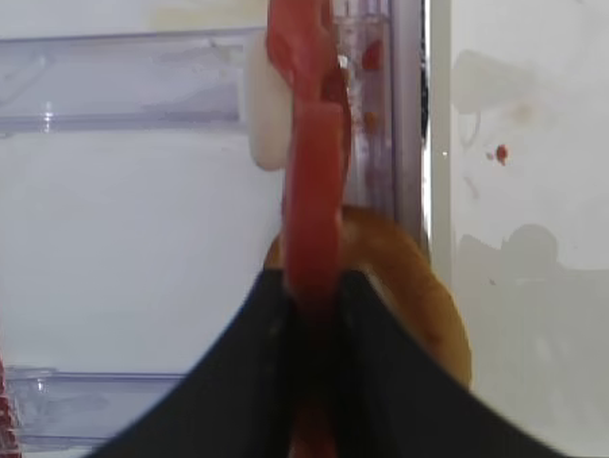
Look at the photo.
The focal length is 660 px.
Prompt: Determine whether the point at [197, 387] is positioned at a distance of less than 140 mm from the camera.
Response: yes

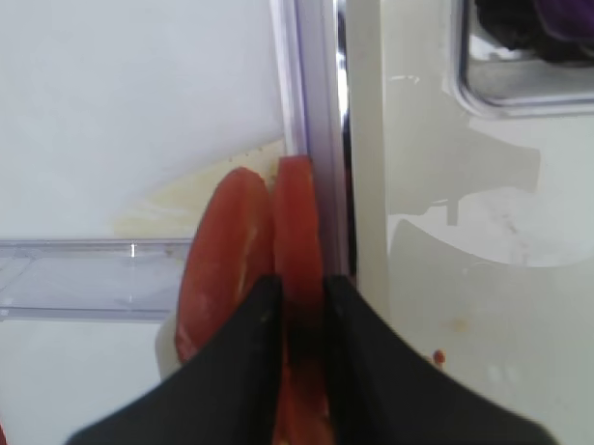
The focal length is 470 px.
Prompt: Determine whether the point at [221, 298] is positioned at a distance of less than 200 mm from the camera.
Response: yes

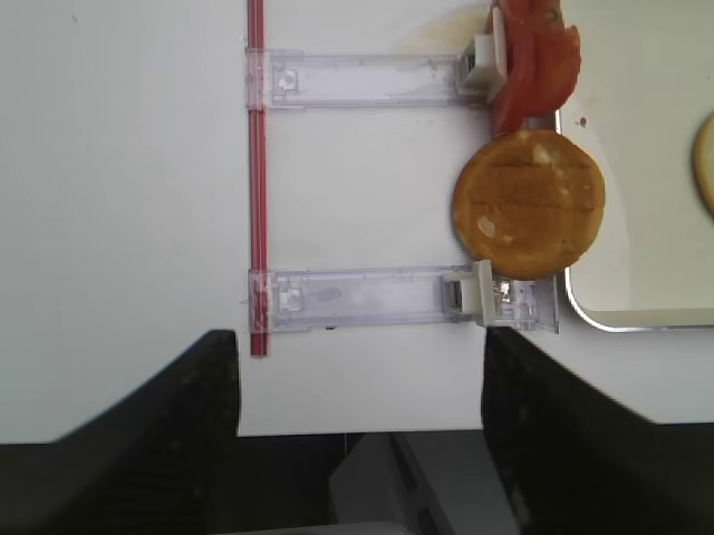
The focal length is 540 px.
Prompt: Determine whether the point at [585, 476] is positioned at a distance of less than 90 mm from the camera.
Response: yes

